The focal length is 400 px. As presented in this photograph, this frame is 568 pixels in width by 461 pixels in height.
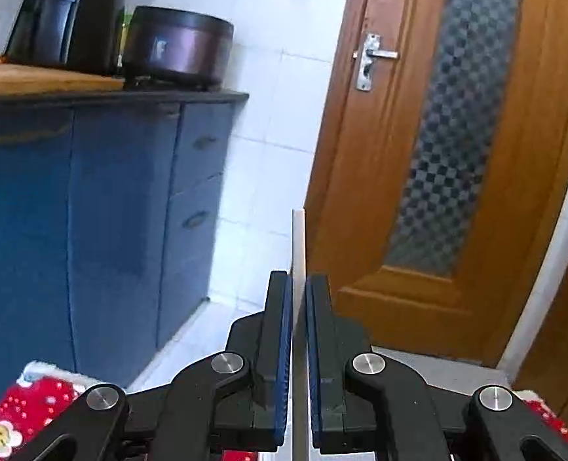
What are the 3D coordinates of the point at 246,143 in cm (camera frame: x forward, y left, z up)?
(132.8, 12.8, 28.8)

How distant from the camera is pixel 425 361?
4.542ft

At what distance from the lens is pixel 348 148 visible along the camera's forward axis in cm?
123.5

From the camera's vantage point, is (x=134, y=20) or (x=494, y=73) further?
(x=494, y=73)

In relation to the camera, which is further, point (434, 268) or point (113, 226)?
point (434, 268)

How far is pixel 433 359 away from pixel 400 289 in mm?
333

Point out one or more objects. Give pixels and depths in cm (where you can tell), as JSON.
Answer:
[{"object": "red patterned cloth", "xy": [3, 437], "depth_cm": 24.7}, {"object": "thin pale wooden chopstick", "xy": [298, 254]}, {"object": "brown wooden door", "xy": [449, 71], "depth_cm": 110.2}]

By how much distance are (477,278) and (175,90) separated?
1.124m

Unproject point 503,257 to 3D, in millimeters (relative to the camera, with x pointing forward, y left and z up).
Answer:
(1244, -746, -112)

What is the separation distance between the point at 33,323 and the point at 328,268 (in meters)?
0.980

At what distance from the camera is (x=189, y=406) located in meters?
0.069

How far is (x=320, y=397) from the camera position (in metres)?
0.076

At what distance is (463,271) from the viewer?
1.289m

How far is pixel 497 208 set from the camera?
3.940ft

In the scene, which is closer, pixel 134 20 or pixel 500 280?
pixel 134 20

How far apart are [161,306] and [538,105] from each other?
4.328ft

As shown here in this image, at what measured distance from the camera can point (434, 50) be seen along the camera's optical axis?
108.7 cm

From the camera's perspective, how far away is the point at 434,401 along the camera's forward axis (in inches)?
2.87
